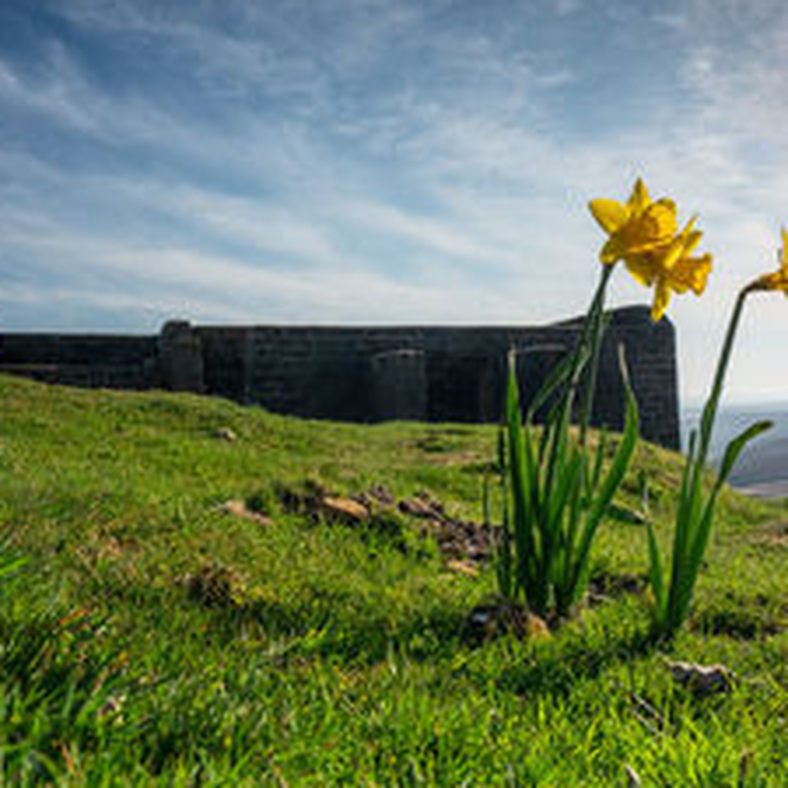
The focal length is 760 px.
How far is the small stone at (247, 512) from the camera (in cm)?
440.0
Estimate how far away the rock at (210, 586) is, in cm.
293.6
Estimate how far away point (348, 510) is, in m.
4.543
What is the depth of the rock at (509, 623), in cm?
288.5
